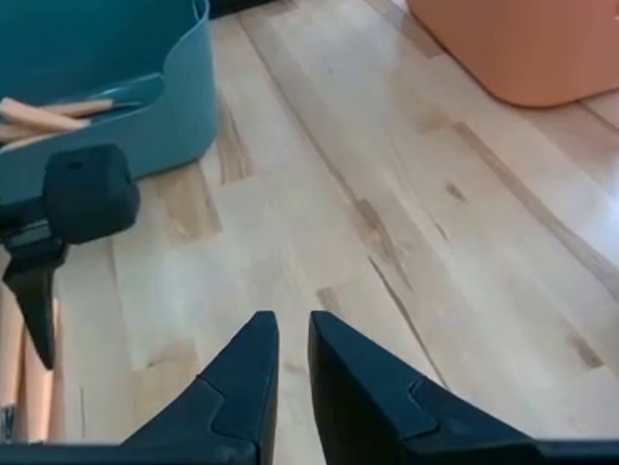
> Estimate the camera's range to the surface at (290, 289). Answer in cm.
It's about 35.6 centimetres away.
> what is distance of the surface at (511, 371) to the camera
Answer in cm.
30.6 centimetres.
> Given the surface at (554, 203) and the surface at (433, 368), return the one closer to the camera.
That's the surface at (433, 368).
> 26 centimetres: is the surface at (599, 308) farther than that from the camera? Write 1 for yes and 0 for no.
1
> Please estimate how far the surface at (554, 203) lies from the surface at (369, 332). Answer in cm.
Straight line: 16.8 centimetres.
